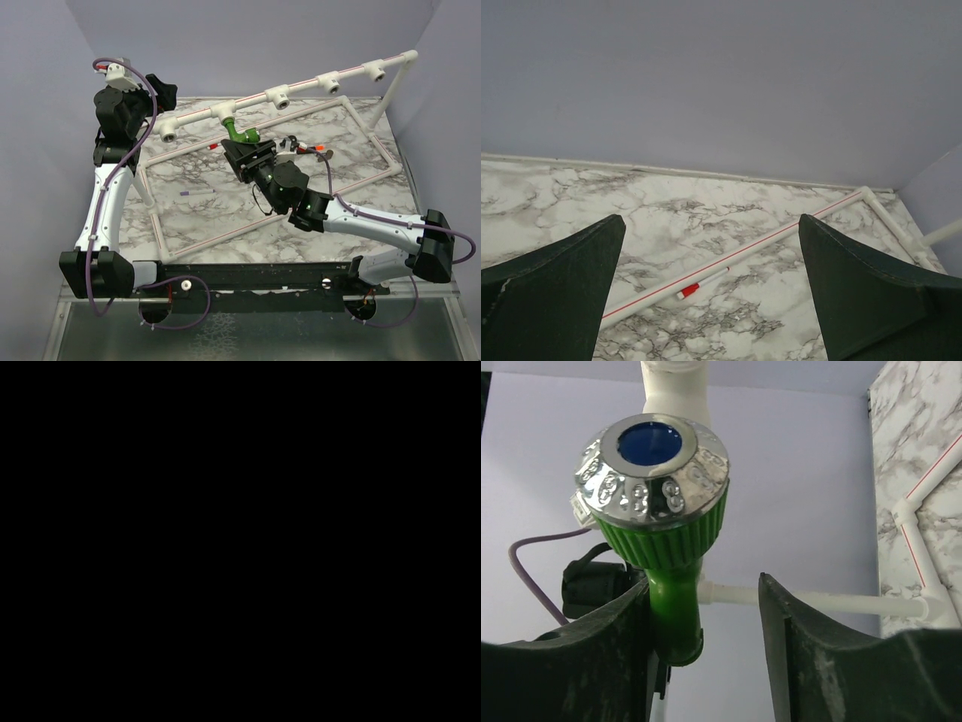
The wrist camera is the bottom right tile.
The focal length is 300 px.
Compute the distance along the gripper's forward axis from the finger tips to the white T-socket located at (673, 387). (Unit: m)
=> approximately 0.065 meters
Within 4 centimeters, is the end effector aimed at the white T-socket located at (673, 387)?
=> no
